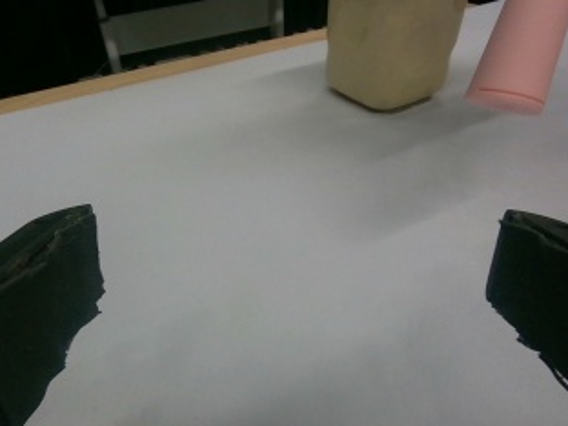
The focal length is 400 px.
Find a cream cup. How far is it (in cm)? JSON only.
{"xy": [388, 44], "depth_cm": 28.5}
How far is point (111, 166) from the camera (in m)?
0.28
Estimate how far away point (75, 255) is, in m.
0.08
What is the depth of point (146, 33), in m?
1.63
